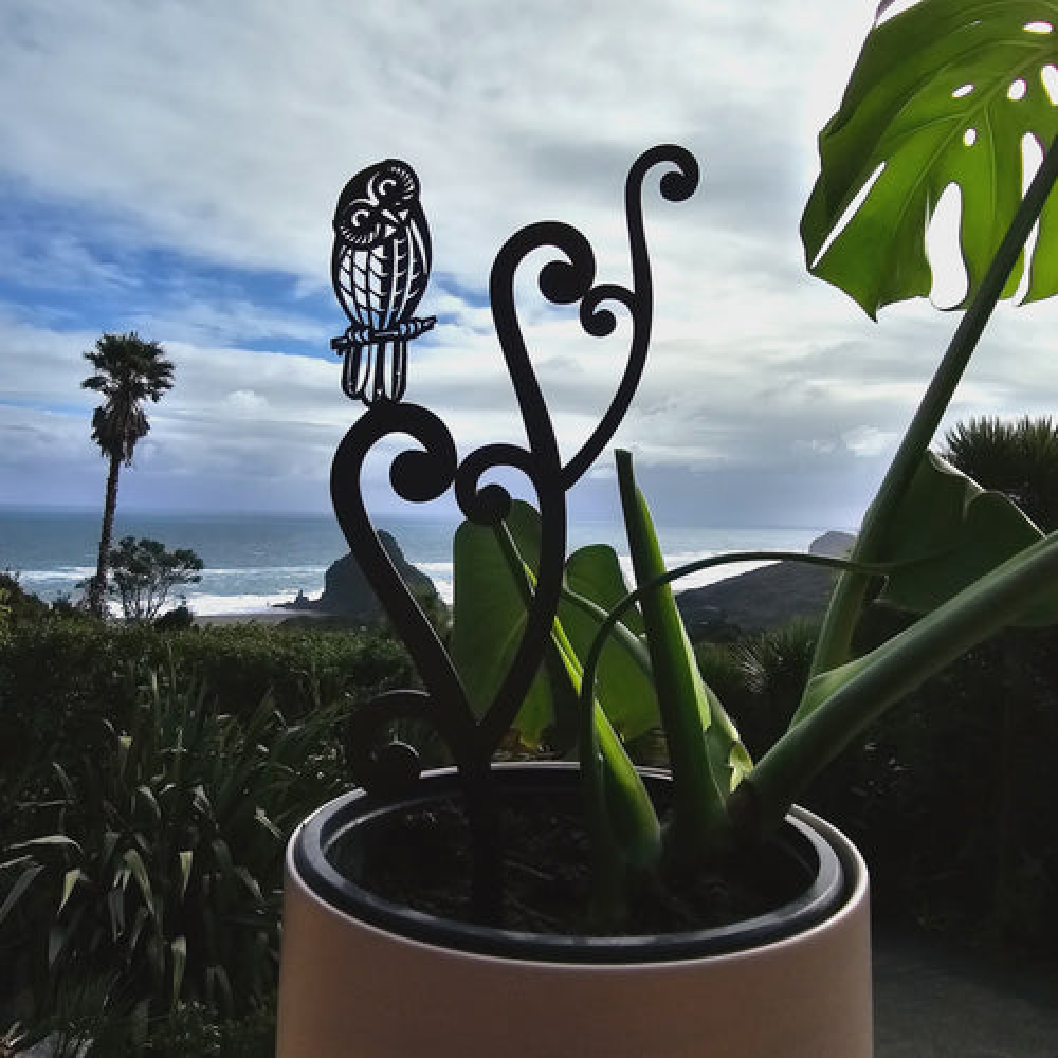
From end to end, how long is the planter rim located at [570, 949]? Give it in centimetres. 27.8
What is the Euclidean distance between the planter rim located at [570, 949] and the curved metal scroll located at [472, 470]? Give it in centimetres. 27.6
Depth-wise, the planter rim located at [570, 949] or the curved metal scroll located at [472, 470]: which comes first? planter rim
